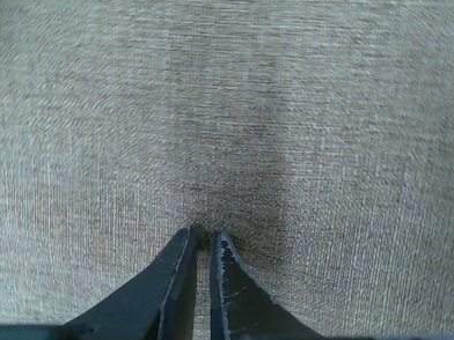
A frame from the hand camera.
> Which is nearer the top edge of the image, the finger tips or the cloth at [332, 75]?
The cloth at [332, 75].
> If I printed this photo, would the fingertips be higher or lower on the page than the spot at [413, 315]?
Higher.
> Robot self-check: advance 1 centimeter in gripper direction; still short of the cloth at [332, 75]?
Yes.
